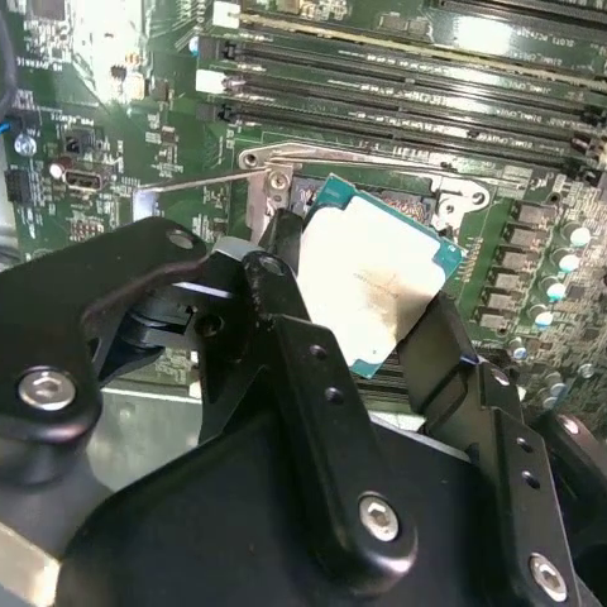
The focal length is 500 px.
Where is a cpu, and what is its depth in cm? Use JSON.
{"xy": [372, 286], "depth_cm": 14.4}
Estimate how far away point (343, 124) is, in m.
0.19
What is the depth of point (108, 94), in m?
0.19
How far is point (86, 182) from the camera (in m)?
0.19
